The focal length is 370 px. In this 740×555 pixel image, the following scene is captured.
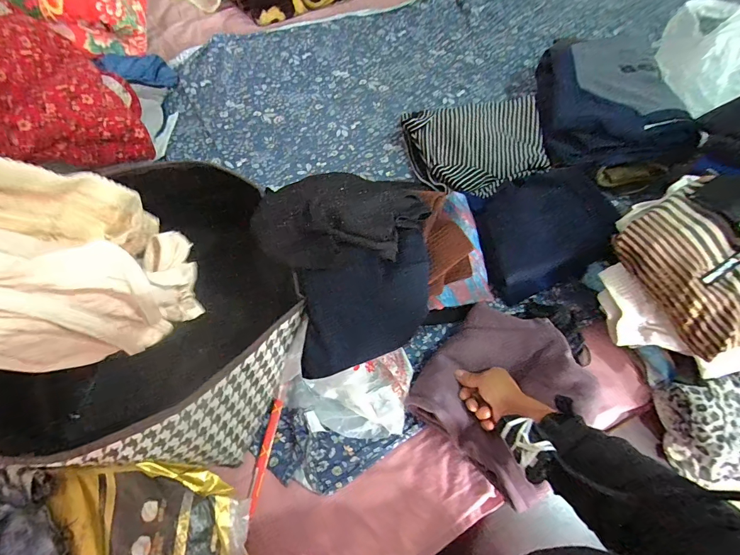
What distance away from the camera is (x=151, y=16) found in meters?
1.105

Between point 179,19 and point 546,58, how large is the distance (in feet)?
3.387

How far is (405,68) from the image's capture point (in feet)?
3.281

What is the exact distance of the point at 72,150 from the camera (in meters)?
0.643

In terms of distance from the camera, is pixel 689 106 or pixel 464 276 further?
pixel 689 106

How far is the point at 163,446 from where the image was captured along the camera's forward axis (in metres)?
0.415

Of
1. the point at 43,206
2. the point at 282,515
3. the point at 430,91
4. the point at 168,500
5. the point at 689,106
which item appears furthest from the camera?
the point at 430,91

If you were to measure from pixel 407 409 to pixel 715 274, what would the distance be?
469 mm

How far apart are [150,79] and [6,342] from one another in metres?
0.916

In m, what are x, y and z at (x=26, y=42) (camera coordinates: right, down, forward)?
(-0.589, -0.404, 0.631)

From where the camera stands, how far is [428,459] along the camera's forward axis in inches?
21.22

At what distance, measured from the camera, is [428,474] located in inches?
20.81

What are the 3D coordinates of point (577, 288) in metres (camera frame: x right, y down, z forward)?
(0.385, 0.020, 0.680)

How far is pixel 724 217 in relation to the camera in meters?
0.511

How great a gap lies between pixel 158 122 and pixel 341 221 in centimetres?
66.8

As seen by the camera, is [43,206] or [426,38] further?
[426,38]

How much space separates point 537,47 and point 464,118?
1.179 feet

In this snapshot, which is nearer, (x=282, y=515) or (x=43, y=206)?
(x=43, y=206)

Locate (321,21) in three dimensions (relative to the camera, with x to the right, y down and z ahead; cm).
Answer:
(-14.3, -75.8, 108.8)

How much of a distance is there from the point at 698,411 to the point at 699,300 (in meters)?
0.168

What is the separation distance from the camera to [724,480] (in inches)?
21.19

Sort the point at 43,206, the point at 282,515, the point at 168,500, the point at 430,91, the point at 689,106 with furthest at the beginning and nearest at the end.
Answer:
the point at 430,91, the point at 689,106, the point at 282,515, the point at 168,500, the point at 43,206

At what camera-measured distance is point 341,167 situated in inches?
32.54
